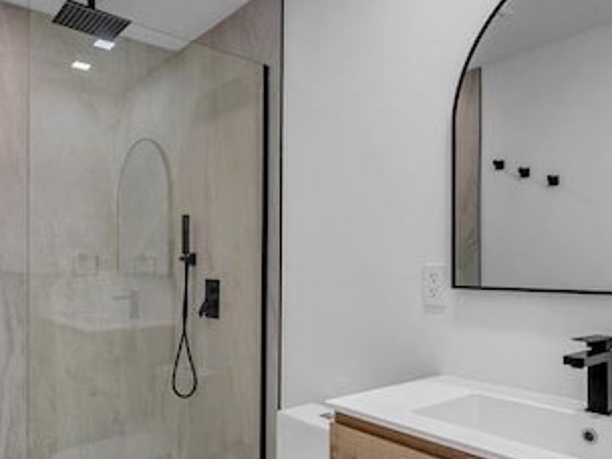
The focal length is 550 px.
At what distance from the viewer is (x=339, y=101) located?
2028 mm

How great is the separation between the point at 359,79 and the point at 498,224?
75 centimetres

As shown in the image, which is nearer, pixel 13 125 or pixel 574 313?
pixel 574 313

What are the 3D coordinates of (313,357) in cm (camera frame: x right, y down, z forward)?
(3, 50, 209)

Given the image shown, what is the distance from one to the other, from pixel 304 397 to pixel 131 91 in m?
1.35

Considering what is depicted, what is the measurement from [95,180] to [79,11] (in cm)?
62

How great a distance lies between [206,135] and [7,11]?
1.15 m

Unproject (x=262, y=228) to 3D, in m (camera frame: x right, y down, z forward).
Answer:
(-0.19, 0.00, 2.38)

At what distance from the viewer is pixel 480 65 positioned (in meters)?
1.57

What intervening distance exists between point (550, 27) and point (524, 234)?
54 centimetres

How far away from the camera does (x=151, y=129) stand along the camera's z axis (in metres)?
2.14

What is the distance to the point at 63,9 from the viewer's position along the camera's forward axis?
6.74 ft

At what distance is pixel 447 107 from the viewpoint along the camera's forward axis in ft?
5.45

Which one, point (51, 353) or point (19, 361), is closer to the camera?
point (51, 353)

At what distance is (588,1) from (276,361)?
1.64 metres

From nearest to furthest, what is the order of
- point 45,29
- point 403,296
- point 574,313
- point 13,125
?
point 574,313 < point 403,296 < point 45,29 < point 13,125

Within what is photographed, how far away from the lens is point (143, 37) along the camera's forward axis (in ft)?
7.09

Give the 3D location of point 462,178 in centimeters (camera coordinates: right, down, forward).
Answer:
(45, -14, 160)

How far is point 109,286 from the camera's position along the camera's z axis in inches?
82.4

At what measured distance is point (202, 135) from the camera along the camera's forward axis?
2296 millimetres

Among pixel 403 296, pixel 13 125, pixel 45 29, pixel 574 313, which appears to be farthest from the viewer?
pixel 13 125

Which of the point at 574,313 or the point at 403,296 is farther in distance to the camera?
the point at 403,296

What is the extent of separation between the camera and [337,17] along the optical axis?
2.07 meters
